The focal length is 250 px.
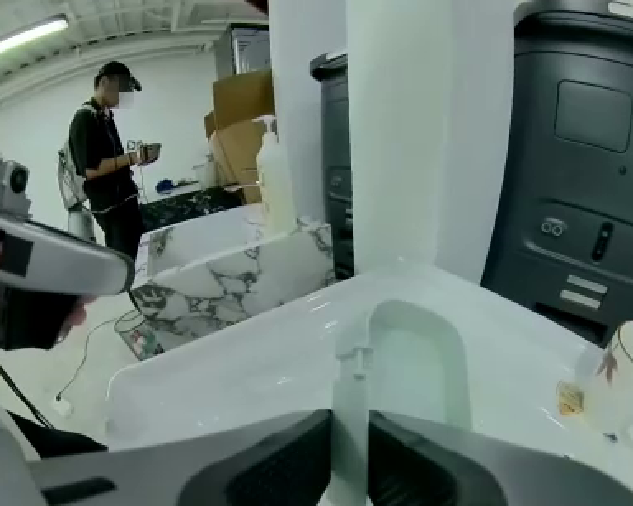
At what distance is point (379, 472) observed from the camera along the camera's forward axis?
75 millimetres

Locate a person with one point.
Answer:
(111, 152)

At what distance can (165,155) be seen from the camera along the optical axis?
3.026m

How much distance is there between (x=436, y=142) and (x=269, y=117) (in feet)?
1.417

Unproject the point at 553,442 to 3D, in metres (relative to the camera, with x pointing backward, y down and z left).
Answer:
(-0.124, 0.168, -0.214)

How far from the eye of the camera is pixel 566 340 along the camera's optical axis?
0.191 metres

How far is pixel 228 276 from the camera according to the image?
1.693ft

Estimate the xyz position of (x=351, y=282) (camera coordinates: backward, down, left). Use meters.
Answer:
(-0.369, 0.044, -0.053)

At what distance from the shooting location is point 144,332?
132.4cm

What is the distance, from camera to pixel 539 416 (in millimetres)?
149

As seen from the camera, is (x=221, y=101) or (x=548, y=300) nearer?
(x=548, y=300)

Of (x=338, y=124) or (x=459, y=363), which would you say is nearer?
(x=459, y=363)

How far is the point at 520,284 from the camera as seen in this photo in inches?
19.21

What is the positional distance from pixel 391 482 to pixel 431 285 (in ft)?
1.011

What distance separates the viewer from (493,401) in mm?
177

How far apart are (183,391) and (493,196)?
59.7 cm

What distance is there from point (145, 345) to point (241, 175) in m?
1.124

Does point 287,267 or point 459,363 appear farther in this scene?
point 287,267
